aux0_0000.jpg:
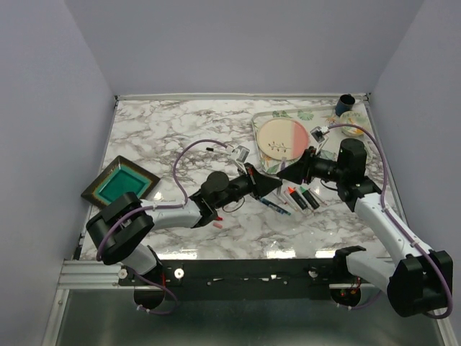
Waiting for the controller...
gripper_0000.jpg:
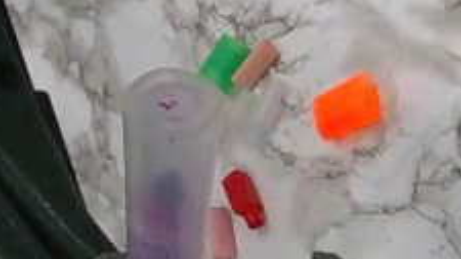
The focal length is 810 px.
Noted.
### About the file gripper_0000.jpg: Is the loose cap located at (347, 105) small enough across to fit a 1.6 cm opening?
nope

